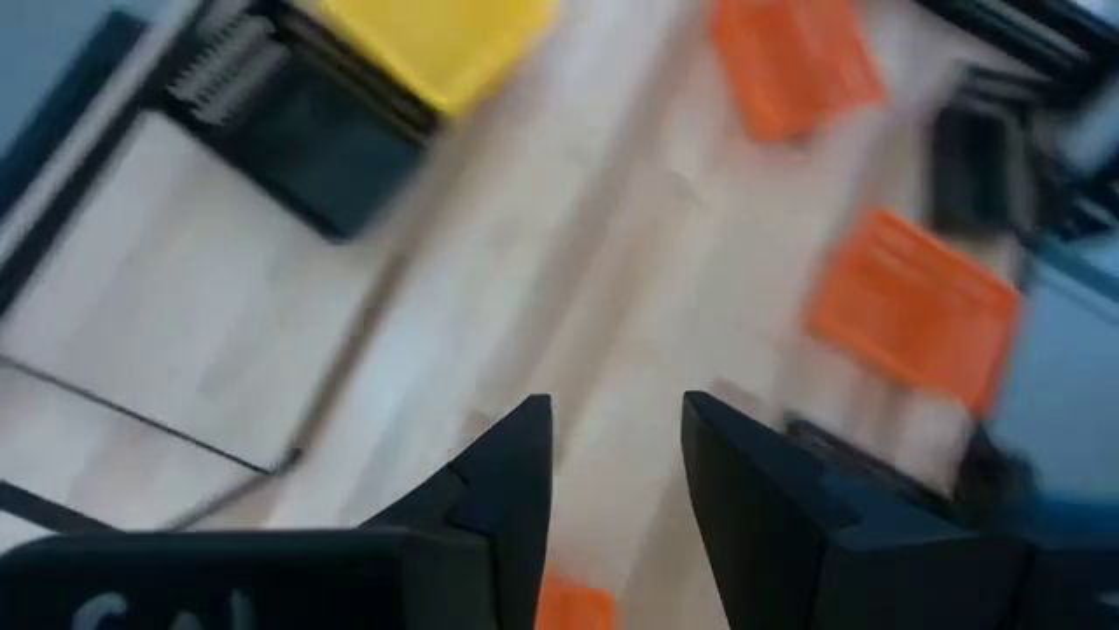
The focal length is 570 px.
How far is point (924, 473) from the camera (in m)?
0.49
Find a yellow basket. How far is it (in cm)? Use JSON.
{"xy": [448, 44], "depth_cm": 42.8}
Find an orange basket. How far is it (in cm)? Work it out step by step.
Position in the image: (801, 72)
Edge pixels: (729, 79), (859, 30)
Apparent size = √((859 − 729)² + (79 − 30)²) = 139 px
True size ≈ 11.8 cm
Distance = focal length × true size / apparent size = 570 × 11.8 / 139 = 48.4 cm
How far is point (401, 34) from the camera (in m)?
0.42
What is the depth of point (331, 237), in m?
0.41
